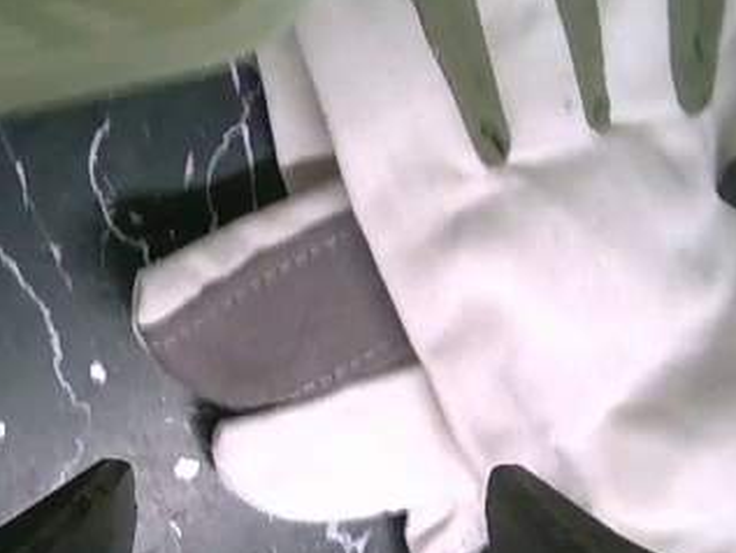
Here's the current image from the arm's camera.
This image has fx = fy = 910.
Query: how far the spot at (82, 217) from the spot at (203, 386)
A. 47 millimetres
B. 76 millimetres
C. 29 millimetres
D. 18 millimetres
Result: A. 47 millimetres
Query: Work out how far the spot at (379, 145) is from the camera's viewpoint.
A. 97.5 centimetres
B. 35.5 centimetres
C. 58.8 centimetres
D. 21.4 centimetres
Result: D. 21.4 centimetres
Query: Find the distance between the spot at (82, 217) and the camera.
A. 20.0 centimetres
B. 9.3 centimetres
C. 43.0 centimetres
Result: A. 20.0 centimetres
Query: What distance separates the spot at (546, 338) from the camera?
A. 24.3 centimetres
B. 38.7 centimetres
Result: A. 24.3 centimetres
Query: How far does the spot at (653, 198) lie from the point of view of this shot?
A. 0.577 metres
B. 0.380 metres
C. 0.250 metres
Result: C. 0.250 metres
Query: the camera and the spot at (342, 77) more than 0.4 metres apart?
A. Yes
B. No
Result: B. No
